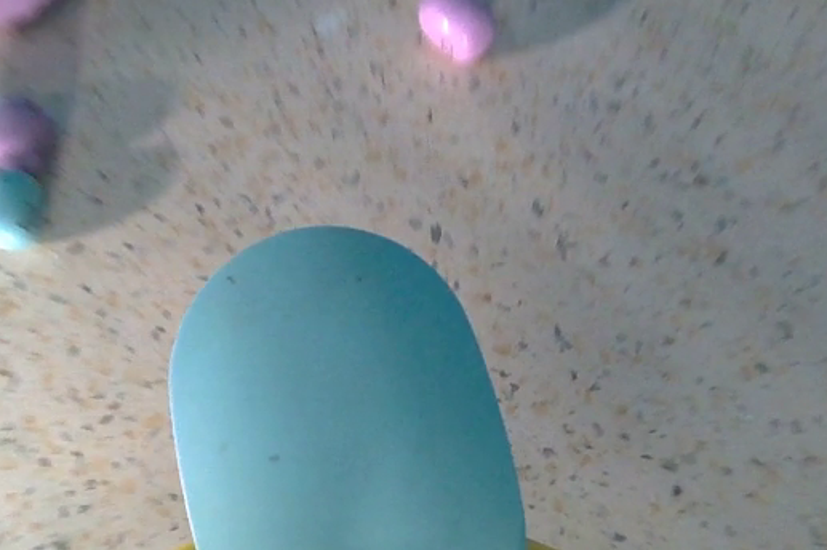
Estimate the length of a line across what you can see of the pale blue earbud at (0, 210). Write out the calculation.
True span ≈ 2.0 cm
Edge pixels: (0, 170), (0, 248)
Apparent span = 248 − 170 = 78 px
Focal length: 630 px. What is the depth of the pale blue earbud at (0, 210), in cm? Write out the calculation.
Depth = focal length × true span / apparent span = 630 × 2.0 / 78 = 16.2 cm
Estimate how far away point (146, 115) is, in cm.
17.7
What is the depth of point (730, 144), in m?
0.157
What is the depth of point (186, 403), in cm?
7.6
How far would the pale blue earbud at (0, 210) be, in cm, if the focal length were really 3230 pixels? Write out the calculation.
Depth = focal length × true span / apparent span = 3230 × 2.0 / 78 = 82.8 cm
